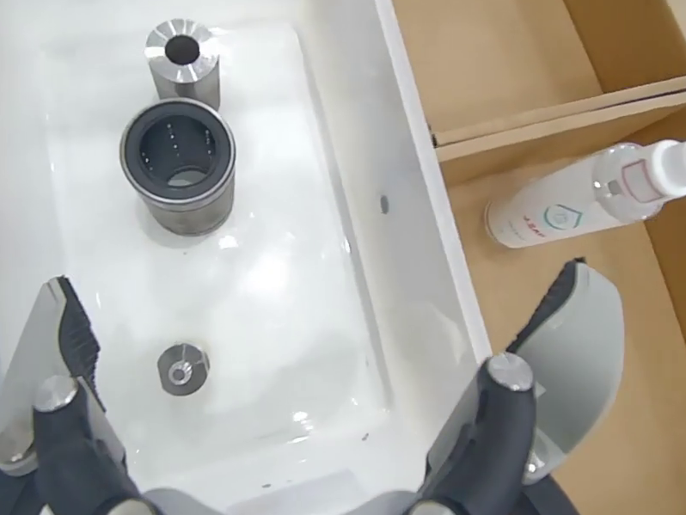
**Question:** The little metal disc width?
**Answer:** 2.3 cm

